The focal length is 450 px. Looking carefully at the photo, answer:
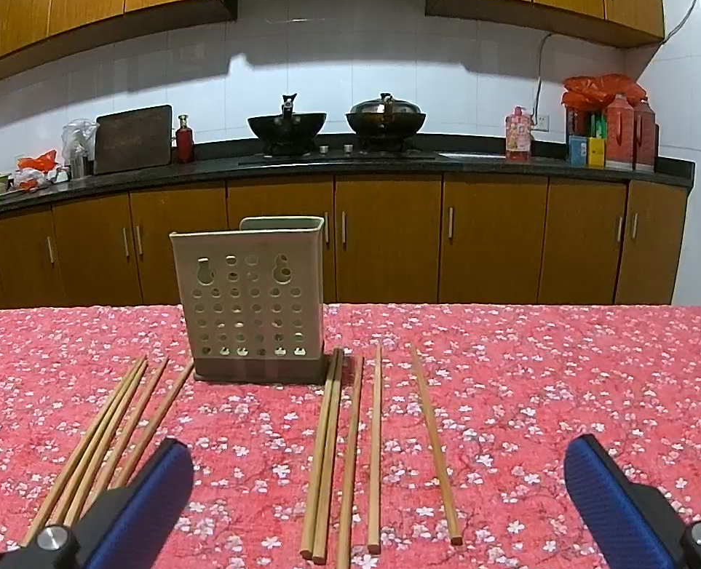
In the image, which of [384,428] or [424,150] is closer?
[384,428]

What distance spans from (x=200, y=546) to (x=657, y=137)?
7.745ft

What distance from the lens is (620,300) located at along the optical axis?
1692 millimetres

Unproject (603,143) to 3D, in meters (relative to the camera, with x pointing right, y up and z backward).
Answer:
(1.169, 0.688, -1.792)

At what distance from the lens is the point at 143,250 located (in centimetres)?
154.6

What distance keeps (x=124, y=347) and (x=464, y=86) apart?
6.427ft

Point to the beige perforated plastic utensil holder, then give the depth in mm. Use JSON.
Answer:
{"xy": [256, 299], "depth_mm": 383}

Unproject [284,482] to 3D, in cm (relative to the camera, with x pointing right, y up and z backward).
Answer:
(-4.6, -13.3, -28.1)

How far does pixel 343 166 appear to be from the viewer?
4.904 ft

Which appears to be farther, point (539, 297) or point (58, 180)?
point (58, 180)

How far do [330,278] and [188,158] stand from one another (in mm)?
946

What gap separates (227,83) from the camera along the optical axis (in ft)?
6.244

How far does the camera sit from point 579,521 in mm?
226

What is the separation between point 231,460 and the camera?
0.986 feet

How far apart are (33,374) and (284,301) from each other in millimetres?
317

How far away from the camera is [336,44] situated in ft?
6.141

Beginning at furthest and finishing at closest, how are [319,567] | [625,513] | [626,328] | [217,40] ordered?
[217,40], [626,328], [319,567], [625,513]

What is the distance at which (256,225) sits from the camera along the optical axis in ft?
1.378
